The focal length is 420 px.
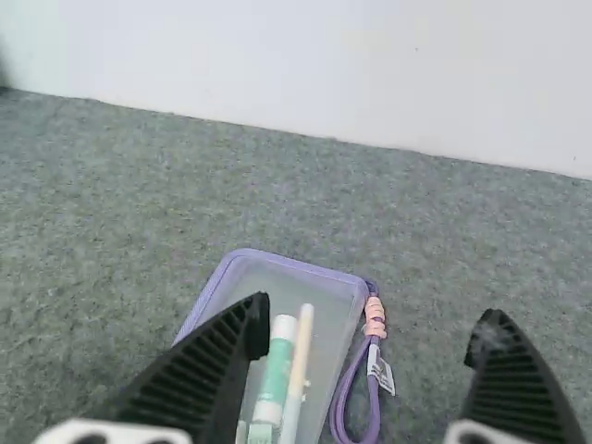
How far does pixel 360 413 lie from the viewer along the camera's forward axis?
31.0 centimetres

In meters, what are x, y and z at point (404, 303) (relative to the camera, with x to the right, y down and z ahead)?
(0.090, 0.074, 0.379)

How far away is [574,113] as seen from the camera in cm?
47.9

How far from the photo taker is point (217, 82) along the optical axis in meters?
0.51

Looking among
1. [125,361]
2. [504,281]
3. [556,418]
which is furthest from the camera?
[504,281]

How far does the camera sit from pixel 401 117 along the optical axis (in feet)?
1.68

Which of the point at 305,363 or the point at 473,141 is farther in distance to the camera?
the point at 473,141

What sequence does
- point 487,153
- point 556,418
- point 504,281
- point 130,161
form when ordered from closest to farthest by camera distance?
point 556,418
point 504,281
point 130,161
point 487,153

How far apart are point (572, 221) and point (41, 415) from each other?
53.6 centimetres

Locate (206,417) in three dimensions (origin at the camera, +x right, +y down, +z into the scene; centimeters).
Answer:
(-1.9, 3.8, 8.1)

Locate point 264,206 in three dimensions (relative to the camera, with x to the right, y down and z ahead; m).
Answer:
(-0.044, -0.017, 0.446)

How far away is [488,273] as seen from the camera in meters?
0.41

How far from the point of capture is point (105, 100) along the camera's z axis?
1.785ft

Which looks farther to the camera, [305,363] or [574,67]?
[574,67]

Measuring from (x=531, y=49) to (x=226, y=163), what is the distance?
35.1 cm

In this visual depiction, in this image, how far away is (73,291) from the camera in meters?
0.36

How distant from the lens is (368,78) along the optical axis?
480 mm

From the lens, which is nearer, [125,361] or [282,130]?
[125,361]

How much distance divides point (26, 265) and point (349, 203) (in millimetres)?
315

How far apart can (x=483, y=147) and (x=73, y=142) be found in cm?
49.4

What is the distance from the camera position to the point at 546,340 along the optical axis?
1.199 ft

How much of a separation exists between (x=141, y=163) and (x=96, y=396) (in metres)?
0.26

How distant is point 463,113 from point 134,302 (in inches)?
16.25
